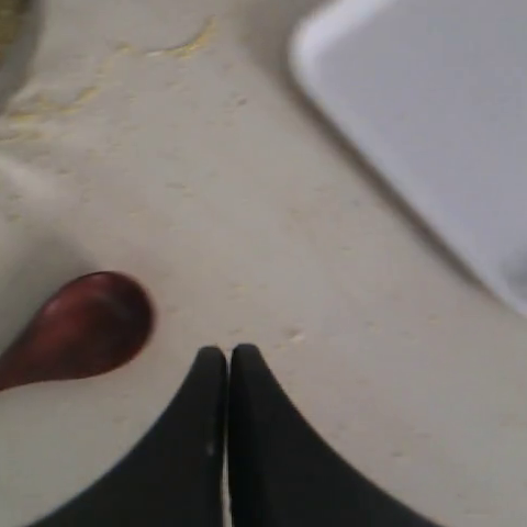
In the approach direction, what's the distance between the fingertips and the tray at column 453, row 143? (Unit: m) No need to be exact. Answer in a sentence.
That'd be 0.19m.
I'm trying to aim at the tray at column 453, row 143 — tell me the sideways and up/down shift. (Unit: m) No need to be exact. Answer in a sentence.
That's 0.12m right and 0.02m up.
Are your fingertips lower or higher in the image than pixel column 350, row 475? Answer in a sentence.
The fingertips are higher in the image.
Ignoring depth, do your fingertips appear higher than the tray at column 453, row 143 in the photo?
No.
